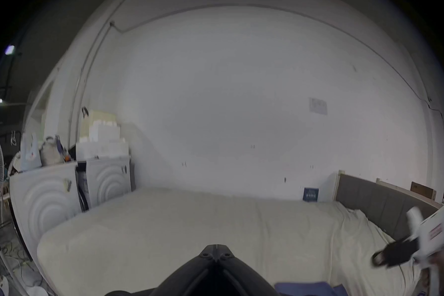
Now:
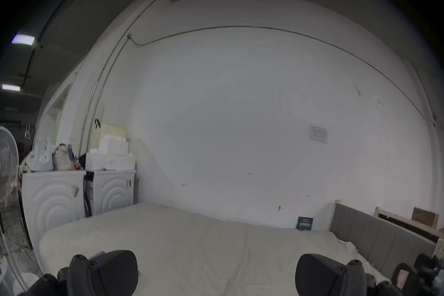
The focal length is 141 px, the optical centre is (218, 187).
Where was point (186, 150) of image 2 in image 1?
[183, 128]
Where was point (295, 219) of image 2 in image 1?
[301, 191]
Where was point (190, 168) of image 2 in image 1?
[189, 146]
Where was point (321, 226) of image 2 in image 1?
[326, 197]
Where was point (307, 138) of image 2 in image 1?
[307, 109]
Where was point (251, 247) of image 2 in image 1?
[266, 219]
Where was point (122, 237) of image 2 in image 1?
[126, 226]
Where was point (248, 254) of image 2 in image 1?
[266, 227]
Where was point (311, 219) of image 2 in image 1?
[317, 190]
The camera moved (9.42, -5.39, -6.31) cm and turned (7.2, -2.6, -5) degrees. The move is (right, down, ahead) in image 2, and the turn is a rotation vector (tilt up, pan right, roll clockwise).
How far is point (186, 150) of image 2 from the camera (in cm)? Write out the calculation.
In image 1: (183, 128)
Lens distortion: too large to triangulate
Depth ≈ 139.8 cm
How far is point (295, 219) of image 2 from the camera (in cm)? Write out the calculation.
In image 1: (301, 191)
Lens distortion: too large to triangulate
Depth ≈ 124.5 cm
